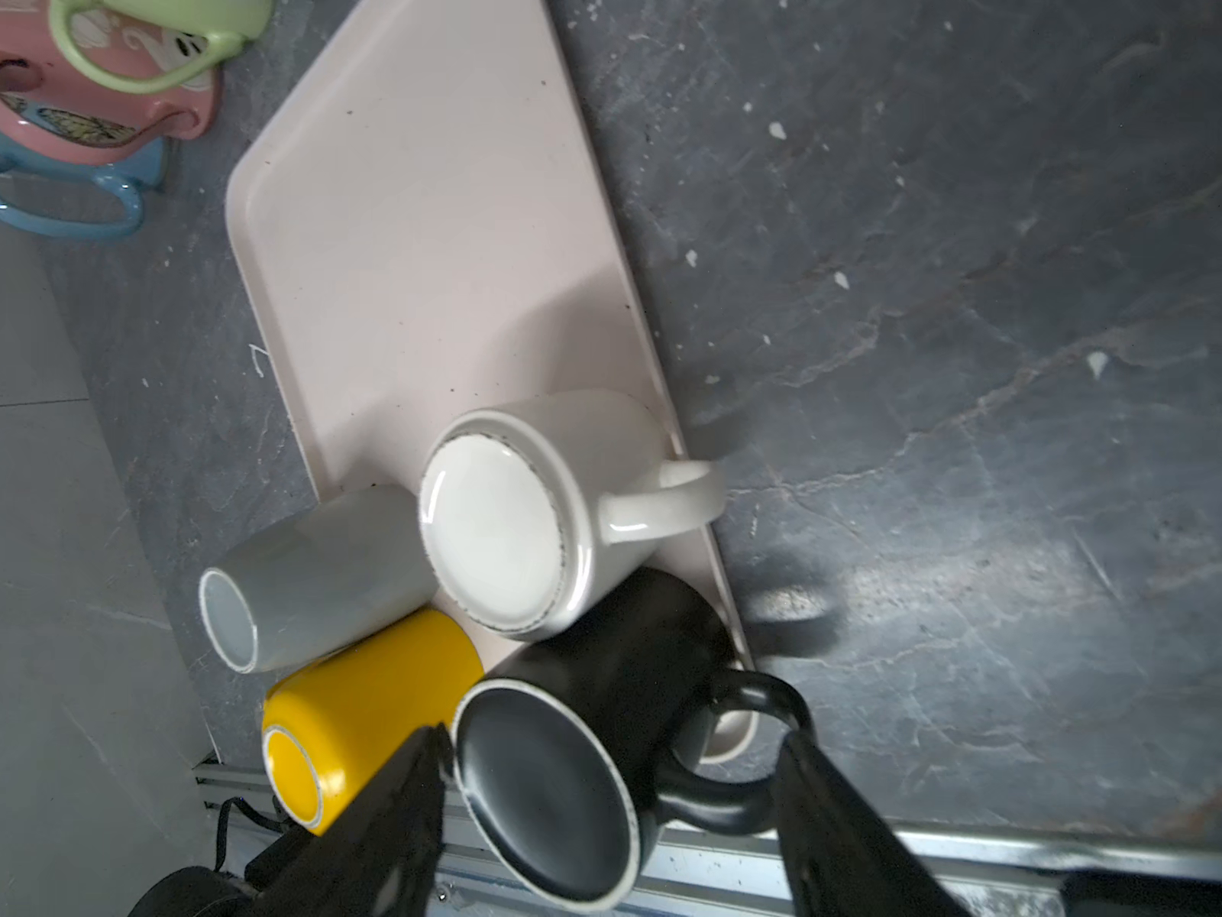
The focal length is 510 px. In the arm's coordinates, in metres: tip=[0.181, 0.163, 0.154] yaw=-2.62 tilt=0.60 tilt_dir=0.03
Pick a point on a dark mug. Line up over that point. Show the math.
Dark mug: pixel (583, 727)
Spot straight below the gripper: (779, 523)
Gap right in the image ≈ -0.037 m
Gap up in the image ≈ -0.043 m
Image right, in the arm's axes = (cos(yaw), sin(yaw)) = (cos(-2.62), sin(-2.62)) = (-0.867, -0.498)
Image up, in the arm's axes = (-sin(yaw), cos(yaw)) = (0.498, -0.867)
Move = gap right × image right + gap up × image up = -0.037 × (-0.867, -0.498) + (-0.043) × (0.498, -0.867) = (0.011, 0.056) m
New position = tip + move = (0.181, 0.163) + (0.011, 0.056) = (0.192, 0.219) m
Length of the move = √(0.011² + 0.056²) = 0.057 m
Lined up before the move (within 0.02 m)? 0.057 ≥ 0.02, so no
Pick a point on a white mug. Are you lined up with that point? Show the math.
White mug: pixel (552, 494)
Spot straight below the gripper: (779, 523)
Gap right in the image ≈ -0.056 m
Gap up in the image ≈ 0.024 m
Image right, in the arm's axes = (cos(yaw), sin(yaw)) = (cos(-2.62), sin(-2.62)) = (-0.867, -0.498)
Image up, in the arm's axes = (-sin(yaw), cos(yaw)) = (0.498, -0.867)
Move = gap right × image right + gap up × image up = -0.056 × (-0.867, -0.498) + 0.024 × (0.498, -0.867) = (0.061, 0.007) m
New position = tip + move = (0.181, 0.163) + (0.061, 0.007) = (0.242, 0.170) m
Length of the move = √(0.061² + 0.007²) = 0.061 m
Lined up (within 0.02 m)? 0.061 ≥ 0.02, so no
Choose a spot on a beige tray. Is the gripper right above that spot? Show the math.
Beige tray: pixel (430, 256)
Spot straight below the gripper: (779, 523)
Gap right in the image ≈ -0.191 m
Gap up in the image ≈ 0.113 m
Image right, in the arm's axes = (cos(yaw), sin(yaw)) = (cos(-2.62), sin(-2.62)) = (-0.867, -0.498)
Image up, in the arm's axes = (-sin(yaw), cos(yaw)) = (0.498, -0.867)
Move = gap right × image right + gap up × image up = -0.191 × (-0.867, -0.498) + 0.113 × (0.498, -0.867) = (0.222, -0.003) m
New position = tip + move = (0.181, 0.163) + (0.222, -0.003) = (0.403, 0.160) m
Length of the move = √(0.222² + (-0.003)²) = 0.222 m
Lined up (within 0.02 m)? 0.222 ≥ 0.02, so no
